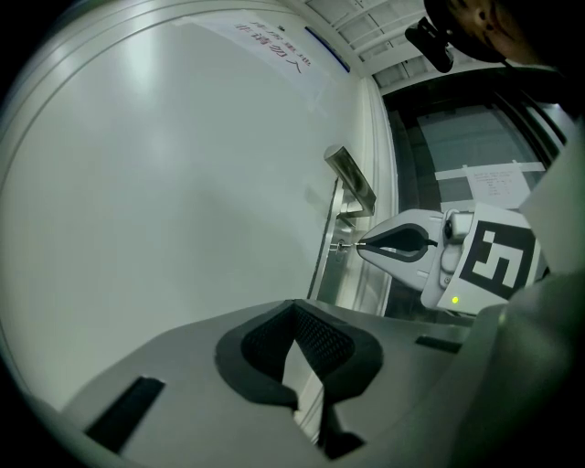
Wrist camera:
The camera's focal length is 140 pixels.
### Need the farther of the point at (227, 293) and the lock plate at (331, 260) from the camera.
The lock plate at (331, 260).

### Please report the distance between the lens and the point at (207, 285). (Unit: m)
0.11 m.

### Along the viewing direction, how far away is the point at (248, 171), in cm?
13 cm.

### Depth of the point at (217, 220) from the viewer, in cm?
12 cm.

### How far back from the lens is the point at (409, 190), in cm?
45 cm.

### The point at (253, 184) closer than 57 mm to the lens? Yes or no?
No.

